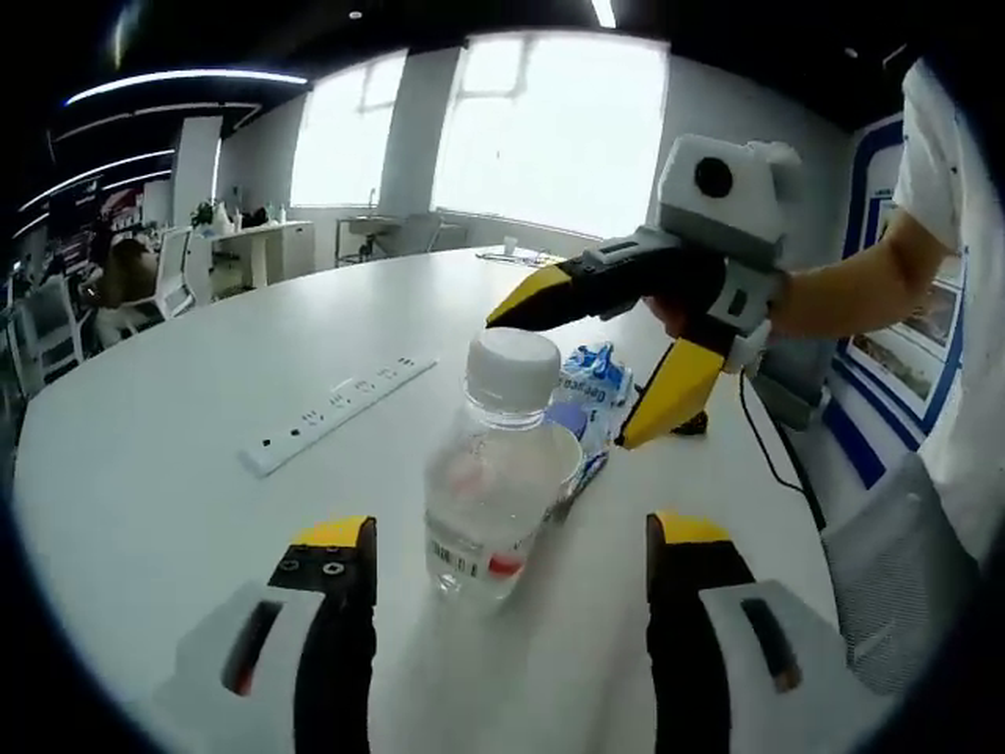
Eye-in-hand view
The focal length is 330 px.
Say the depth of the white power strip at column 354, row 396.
That's 35.5 cm.
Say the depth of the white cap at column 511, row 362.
That's 9.9 cm.
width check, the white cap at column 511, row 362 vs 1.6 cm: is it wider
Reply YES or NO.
YES
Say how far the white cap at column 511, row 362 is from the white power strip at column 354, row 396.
Estimated: 31.7 cm.
